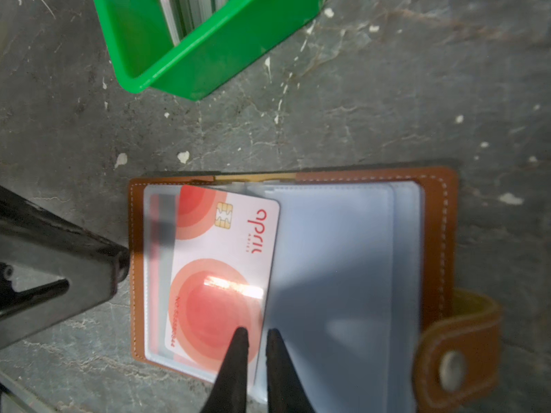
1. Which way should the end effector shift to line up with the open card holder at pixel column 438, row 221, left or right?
right
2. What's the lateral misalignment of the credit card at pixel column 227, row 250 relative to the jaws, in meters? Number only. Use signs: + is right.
-0.013
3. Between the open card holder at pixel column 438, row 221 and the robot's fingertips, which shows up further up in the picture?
the open card holder at pixel column 438, row 221
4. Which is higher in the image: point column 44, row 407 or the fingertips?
the fingertips
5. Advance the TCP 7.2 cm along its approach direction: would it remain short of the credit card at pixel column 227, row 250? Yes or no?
no
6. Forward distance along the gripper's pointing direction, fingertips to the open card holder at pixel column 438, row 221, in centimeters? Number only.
1.2
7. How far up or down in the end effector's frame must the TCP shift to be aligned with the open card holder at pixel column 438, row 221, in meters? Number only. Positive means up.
0.045
